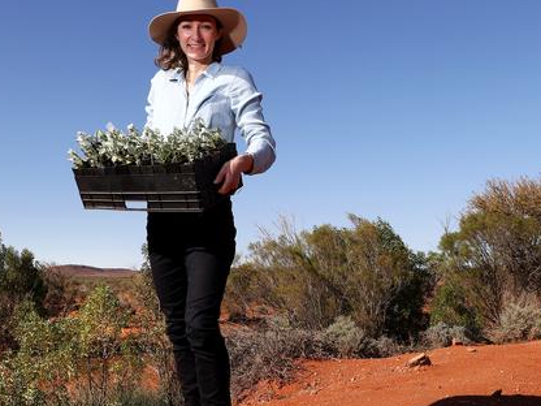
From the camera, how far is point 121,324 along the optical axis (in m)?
4.88

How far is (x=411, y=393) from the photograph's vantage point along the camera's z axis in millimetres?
4732

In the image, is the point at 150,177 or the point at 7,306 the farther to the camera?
the point at 7,306

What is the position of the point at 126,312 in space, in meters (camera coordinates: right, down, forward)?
(-1.17, 0.89, 4.97)

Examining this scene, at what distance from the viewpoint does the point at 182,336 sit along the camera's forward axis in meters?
2.87

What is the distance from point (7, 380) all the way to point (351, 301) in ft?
23.1

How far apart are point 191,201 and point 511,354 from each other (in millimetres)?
5064

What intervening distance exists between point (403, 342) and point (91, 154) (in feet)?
28.3

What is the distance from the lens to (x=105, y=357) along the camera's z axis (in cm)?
487

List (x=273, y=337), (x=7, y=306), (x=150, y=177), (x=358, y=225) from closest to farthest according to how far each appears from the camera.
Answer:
(x=150, y=177) < (x=273, y=337) < (x=358, y=225) < (x=7, y=306)

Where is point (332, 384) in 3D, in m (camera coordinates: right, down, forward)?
(0.62, 1.81, 6.06)

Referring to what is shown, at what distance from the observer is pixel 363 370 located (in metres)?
6.84

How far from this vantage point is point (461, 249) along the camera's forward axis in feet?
43.2

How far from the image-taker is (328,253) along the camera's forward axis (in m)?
11.6

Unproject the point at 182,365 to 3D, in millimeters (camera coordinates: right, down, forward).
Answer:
(-412, 760, 2868)

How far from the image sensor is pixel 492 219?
1350 centimetres

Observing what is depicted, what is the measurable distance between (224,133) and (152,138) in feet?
1.05

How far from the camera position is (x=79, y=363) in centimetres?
490

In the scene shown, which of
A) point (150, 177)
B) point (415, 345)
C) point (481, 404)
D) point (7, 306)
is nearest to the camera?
point (150, 177)

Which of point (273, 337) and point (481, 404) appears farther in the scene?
point (273, 337)

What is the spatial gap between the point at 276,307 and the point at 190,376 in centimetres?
974

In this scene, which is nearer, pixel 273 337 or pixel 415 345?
pixel 273 337

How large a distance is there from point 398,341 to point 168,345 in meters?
6.08
